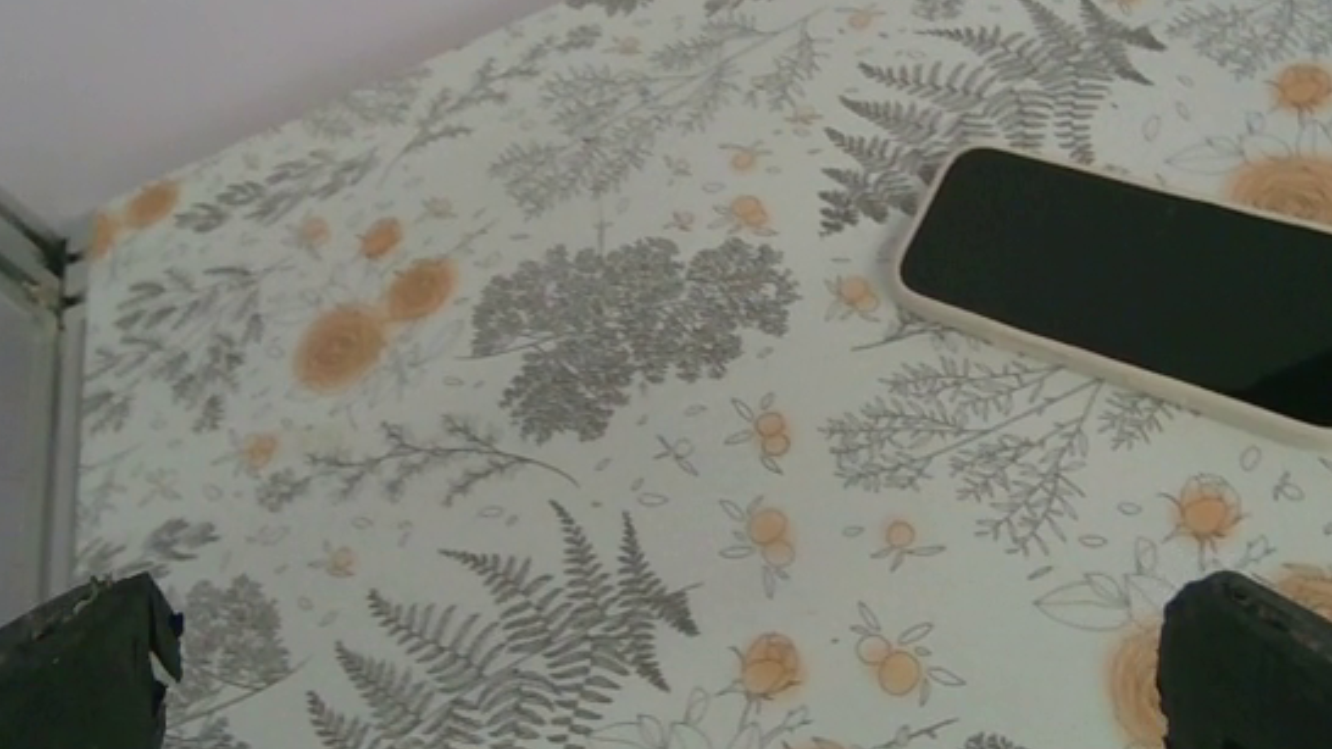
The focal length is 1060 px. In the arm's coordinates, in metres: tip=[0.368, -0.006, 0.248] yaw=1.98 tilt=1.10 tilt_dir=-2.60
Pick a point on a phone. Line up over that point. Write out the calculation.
Phone: pixel (1206, 301)
Going straight down, the gripper lands: below the picture
Error right in the picture ≈ 0.123 m
Error up in the picture ≈ 0.163 m
Picture right, in the arm's axes = (cos(yaw), sin(yaw)) = (cos(1.98), sin(1.98)) = (-0.398, 0.917)
Picture up, in the arm's axes = (-sin(yaw), cos(yaw)) = (-0.917, -0.398)
Move = error right × picture right + error up × picture up = 0.123 × (-0.398, 0.917) + 0.163 × (-0.917, -0.398) = (-0.198, 0.048) m
New position = tip + move = (0.368, -0.006) + (-0.198, 0.048) = (0.170, 0.042) m
Distance to move = √((-0.198)² + 0.048²) = 0.204 m
Lined up before moving (within 0.02 m)? 0.204 ≥ 0.02, so no
